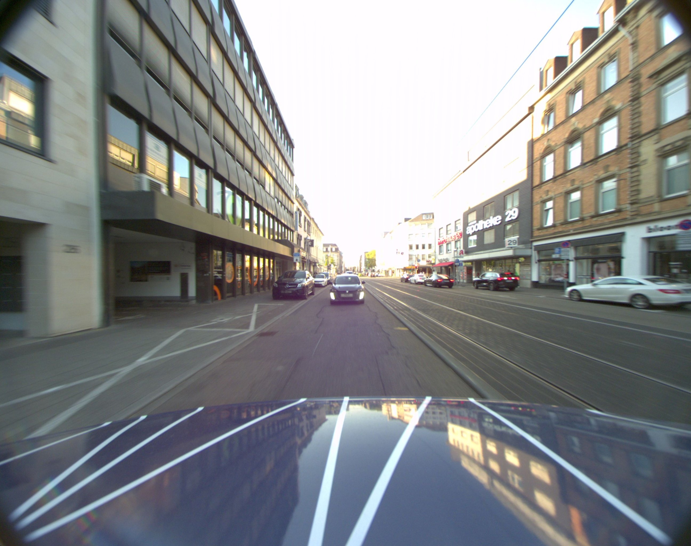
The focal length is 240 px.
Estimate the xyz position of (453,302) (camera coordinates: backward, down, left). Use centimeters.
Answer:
(-1244, 138, -549)

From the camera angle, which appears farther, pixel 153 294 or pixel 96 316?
pixel 153 294

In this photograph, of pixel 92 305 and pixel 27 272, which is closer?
pixel 27 272

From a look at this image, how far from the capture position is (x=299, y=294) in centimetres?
1358

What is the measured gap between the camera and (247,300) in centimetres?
1420

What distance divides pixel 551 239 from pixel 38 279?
27.6 metres

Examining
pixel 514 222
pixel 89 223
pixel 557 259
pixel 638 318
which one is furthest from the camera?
pixel 514 222

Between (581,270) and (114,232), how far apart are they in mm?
26628

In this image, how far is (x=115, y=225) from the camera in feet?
21.4

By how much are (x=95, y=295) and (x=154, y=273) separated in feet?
19.1

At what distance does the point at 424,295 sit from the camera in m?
16.4

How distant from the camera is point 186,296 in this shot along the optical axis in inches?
458

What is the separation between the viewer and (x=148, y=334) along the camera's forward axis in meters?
6.75

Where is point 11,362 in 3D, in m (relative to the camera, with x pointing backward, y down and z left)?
(-4.48, 1.60, 6.20)

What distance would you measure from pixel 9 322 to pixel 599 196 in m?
27.8

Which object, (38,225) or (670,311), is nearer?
(38,225)

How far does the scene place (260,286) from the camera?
18.4m

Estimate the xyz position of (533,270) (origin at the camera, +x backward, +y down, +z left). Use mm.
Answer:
(-21579, -436, -16638)

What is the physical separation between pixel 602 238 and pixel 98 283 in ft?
81.1

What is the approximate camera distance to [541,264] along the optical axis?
21189mm

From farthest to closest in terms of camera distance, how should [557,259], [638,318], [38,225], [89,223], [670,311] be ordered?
[557,259] > [670,311] > [638,318] > [89,223] > [38,225]

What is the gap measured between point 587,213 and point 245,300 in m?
23.5

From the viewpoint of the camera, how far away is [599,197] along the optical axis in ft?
52.5
